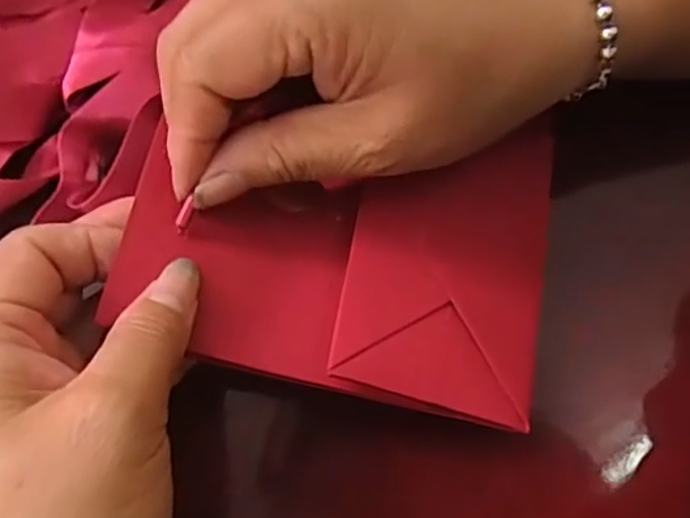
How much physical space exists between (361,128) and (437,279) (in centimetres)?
5.9

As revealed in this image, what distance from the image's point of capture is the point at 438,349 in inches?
9.10

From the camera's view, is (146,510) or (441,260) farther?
(441,260)

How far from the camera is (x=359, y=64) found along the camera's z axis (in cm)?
19.5

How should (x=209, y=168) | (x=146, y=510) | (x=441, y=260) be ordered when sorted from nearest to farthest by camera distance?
(x=146, y=510), (x=209, y=168), (x=441, y=260)

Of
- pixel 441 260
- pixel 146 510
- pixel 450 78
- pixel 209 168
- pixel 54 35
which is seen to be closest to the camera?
pixel 146 510

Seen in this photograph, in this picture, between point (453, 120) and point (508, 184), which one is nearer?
point (453, 120)

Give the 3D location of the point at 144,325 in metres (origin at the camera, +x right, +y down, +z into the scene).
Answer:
(-0.054, 0.018, 0.196)

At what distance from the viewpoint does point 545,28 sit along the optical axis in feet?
0.68

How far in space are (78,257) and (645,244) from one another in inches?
9.36

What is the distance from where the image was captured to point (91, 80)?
0.862ft

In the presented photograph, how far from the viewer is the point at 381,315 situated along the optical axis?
22.9 cm

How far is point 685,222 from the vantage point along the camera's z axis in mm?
318

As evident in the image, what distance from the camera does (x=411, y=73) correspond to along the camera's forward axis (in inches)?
7.62

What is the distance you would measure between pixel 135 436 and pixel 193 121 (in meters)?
0.09

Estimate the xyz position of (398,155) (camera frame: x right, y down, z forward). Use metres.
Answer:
(0.015, -0.029, 0.210)

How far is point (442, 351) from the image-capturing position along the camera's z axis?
23.1cm

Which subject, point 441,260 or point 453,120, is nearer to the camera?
point 453,120

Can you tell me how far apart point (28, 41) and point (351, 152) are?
142 millimetres

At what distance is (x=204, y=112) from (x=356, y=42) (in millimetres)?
47

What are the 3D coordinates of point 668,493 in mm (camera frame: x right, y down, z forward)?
(112, 81, 250)

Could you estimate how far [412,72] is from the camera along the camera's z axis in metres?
0.19

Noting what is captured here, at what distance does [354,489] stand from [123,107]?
164mm
